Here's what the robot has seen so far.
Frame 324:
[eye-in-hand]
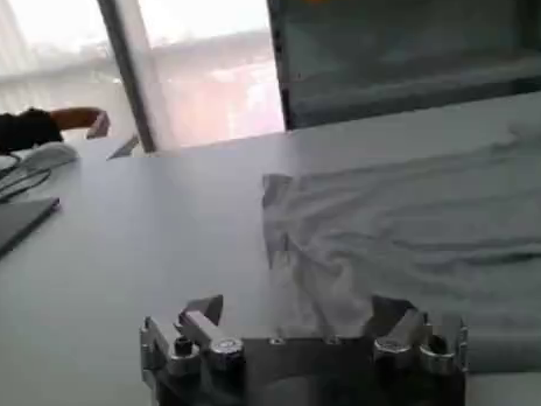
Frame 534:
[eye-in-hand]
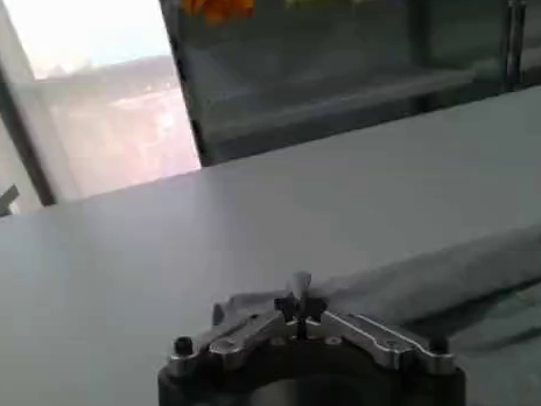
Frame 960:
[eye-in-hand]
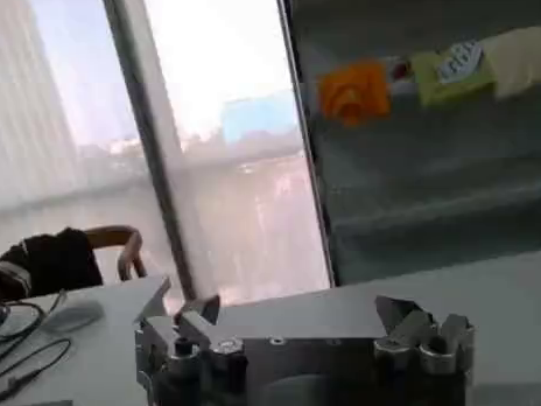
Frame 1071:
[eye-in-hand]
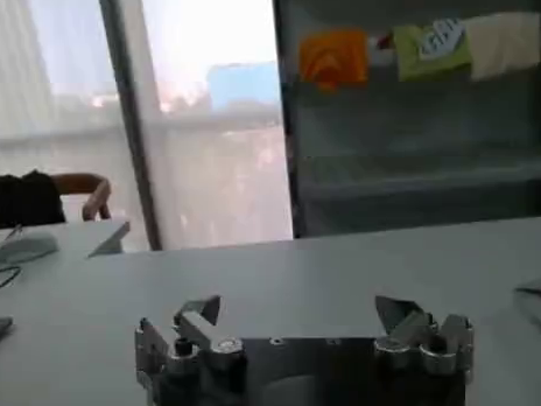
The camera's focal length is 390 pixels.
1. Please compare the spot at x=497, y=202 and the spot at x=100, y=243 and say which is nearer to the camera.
The spot at x=100, y=243.
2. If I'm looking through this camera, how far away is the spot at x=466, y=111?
1.43 meters.
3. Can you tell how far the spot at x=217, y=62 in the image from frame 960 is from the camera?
1.64 meters.
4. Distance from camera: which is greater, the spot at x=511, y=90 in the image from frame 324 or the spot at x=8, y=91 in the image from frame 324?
The spot at x=8, y=91 in the image from frame 324.
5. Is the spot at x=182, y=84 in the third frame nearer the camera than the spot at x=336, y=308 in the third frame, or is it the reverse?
The spot at x=336, y=308 in the third frame.
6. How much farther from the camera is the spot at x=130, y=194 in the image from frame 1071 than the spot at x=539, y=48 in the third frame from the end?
0.45 meters.
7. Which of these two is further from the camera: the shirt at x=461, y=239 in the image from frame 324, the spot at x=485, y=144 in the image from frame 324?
The spot at x=485, y=144 in the image from frame 324.
